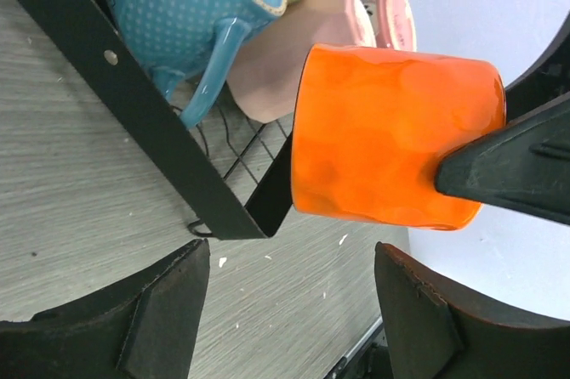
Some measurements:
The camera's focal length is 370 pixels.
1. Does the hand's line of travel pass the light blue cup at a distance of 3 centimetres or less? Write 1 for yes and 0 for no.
0
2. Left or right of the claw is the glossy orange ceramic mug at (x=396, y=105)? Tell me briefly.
The glossy orange ceramic mug? right.
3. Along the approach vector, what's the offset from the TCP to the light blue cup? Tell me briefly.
About 11.6 centimetres, forward only.
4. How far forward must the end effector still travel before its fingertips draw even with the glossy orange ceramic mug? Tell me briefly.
Looks like 4.4 centimetres.
